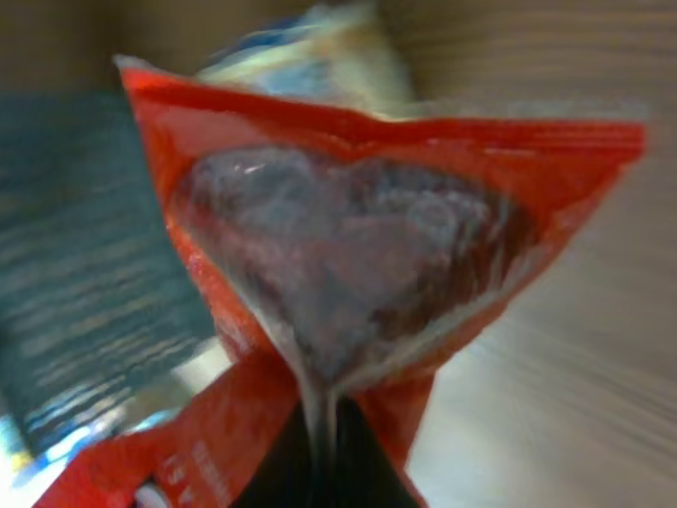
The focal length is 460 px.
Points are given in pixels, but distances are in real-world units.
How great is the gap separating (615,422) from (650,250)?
9.3cm

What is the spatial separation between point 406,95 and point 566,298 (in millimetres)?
141

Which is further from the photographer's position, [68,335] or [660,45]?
[68,335]

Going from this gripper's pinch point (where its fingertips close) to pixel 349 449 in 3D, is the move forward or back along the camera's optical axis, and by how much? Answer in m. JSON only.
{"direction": "back", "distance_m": 0.025}

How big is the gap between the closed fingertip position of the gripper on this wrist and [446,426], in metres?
0.273

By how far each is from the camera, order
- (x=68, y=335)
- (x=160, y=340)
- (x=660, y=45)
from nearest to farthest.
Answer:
1. (x=660, y=45)
2. (x=68, y=335)
3. (x=160, y=340)

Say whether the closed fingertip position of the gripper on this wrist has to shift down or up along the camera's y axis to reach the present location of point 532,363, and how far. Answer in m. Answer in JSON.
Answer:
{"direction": "down", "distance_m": 0.027}

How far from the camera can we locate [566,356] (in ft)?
0.790

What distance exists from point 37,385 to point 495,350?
0.458m

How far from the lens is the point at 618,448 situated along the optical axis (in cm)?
23.4

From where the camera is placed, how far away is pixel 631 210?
7.66 inches

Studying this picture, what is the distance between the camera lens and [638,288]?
20.2cm

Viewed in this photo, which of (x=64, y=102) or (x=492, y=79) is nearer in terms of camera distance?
(x=492, y=79)

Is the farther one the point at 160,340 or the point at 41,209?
the point at 160,340

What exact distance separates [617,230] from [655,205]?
0.019 meters

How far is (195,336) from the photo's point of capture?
57.1 centimetres

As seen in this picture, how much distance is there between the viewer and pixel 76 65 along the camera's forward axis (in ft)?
1.576

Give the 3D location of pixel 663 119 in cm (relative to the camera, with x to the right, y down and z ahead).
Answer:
(12.3, -5.1, 17.5)

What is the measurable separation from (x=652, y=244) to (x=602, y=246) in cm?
1.9

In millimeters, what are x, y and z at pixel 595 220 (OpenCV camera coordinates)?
(115, -15, 207)

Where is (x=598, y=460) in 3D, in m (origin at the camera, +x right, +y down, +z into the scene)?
(0.138, 0.110, 0.246)

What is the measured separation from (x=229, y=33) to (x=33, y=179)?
0.774ft

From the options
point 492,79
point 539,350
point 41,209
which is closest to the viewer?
point 492,79

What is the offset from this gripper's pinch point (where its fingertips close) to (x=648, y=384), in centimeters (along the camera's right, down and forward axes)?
(14.5, 2.5, 11.7)

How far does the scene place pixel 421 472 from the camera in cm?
38.4

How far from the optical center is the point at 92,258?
47.5 centimetres

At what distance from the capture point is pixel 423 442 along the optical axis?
36.8 centimetres
